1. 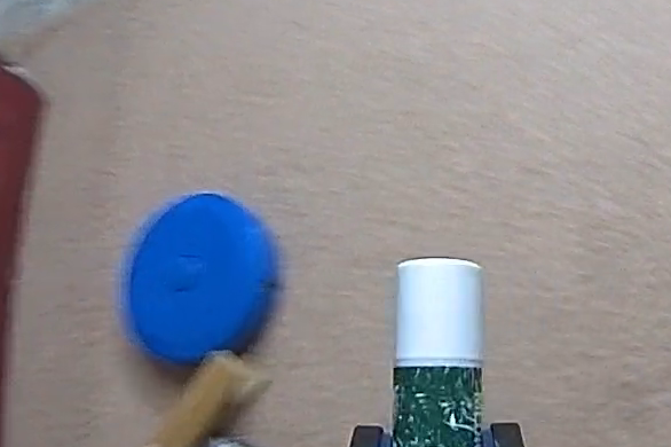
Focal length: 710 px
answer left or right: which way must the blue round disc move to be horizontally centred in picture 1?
Right

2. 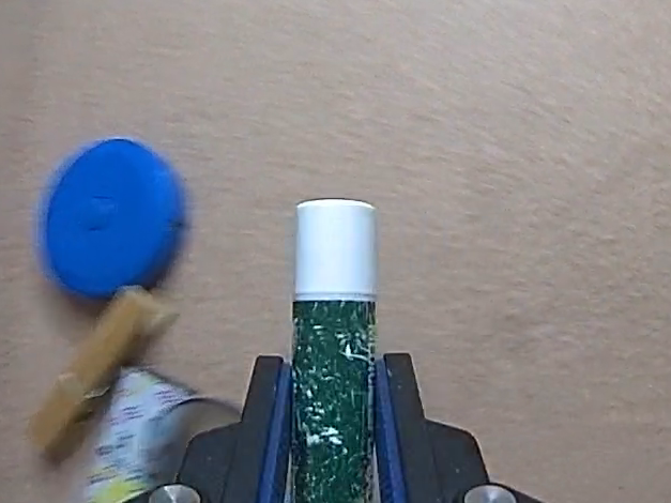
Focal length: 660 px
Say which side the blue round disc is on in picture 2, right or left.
Left

